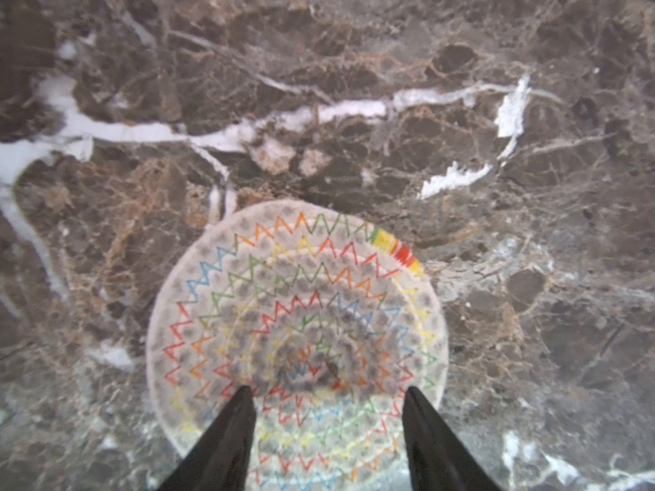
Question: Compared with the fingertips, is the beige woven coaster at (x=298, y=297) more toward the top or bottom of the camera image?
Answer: top

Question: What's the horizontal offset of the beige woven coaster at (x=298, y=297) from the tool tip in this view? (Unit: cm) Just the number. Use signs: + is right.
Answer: -0.9

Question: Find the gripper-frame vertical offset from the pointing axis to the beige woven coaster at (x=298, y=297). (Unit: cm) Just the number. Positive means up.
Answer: 3.0

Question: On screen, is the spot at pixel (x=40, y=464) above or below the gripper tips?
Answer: below

